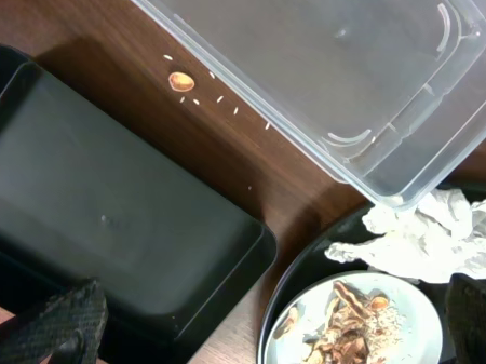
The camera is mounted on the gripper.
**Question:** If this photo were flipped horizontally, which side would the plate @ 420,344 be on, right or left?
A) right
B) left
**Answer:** B

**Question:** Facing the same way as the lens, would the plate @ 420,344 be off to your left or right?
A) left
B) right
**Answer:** B

